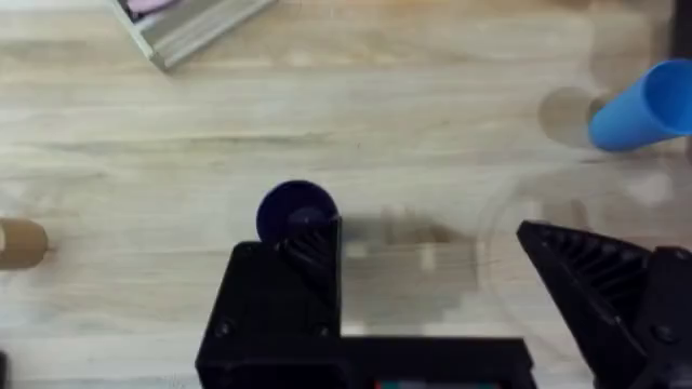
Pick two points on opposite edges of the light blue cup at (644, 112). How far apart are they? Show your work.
True span ≈ 6.7 cm
Endpoints: (636, 82), (652, 143)
Span in the image = √((652 − 636)² + (143 − 82)²) = 63 px
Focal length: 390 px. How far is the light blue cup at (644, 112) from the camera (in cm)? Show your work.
Depth = focal length × true span ÷ span in the image = 390 × 6.7 ÷ 63 = 41.5 cm
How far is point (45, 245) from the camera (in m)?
0.46
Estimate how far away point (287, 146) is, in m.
0.48
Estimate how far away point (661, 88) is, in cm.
42.2
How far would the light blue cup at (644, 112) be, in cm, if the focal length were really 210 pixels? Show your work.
Depth = focal length × true span ÷ span in the image = 210 × 6.7 ÷ 63 = 22.3 cm
